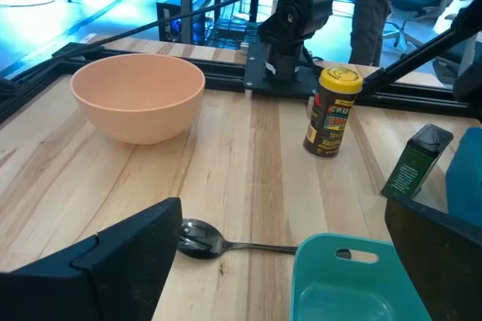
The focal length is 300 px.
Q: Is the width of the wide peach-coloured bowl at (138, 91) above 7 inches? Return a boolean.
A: false
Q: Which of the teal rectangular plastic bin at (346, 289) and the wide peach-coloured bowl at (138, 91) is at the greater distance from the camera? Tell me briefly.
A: The wide peach-coloured bowl lies farther out.
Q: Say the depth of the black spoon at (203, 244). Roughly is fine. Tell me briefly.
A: Estimated at 10 inches.
